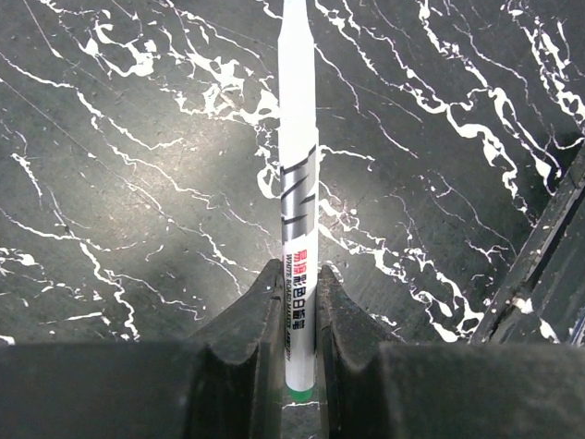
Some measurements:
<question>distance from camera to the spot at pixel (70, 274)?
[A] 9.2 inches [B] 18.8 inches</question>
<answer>A</answer>
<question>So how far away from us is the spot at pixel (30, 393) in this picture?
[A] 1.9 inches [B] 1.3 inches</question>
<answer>B</answer>
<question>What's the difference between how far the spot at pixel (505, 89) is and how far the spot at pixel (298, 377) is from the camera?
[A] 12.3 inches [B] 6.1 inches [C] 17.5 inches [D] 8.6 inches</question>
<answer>D</answer>
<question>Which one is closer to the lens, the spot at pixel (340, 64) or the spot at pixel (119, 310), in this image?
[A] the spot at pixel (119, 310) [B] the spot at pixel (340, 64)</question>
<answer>A</answer>
